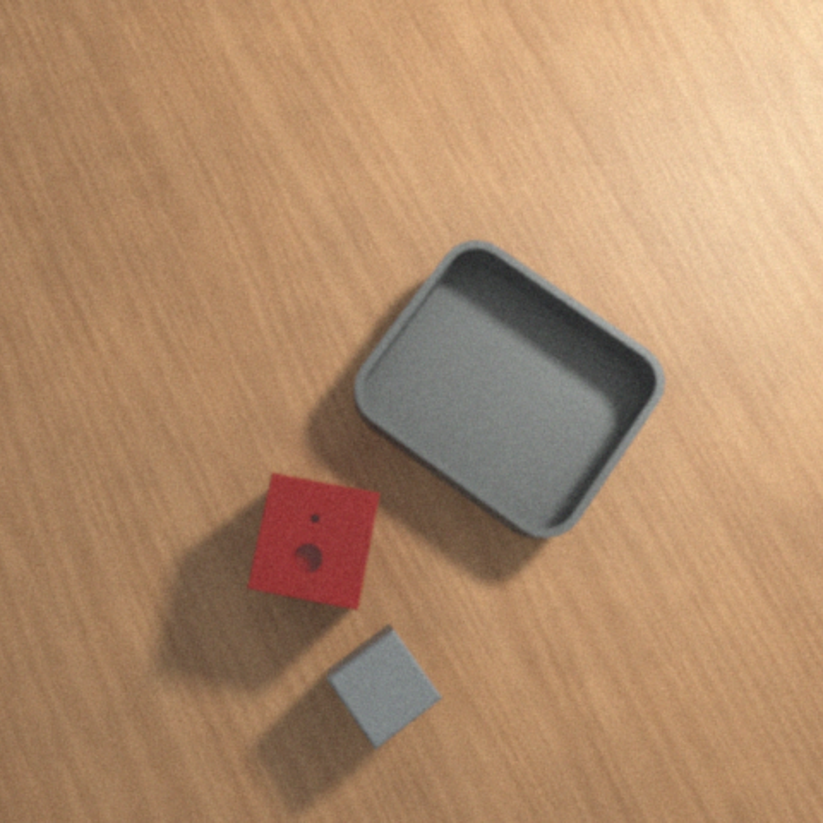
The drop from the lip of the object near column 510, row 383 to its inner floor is 24 mm.
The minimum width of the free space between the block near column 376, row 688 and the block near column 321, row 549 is 19 mm.
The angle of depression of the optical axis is 78°.
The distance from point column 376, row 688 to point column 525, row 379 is 195 mm.
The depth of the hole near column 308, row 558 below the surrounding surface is 6 mm.
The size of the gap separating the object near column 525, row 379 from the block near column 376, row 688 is 83 mm.
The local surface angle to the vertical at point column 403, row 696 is 90°.
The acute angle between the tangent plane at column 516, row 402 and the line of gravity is 90°.
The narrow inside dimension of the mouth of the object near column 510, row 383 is 116 mm.
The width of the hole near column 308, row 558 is 15 mm.
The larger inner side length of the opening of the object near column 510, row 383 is 136 mm.
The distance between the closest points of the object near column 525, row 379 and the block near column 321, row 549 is 32 mm.
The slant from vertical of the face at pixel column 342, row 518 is 90°.
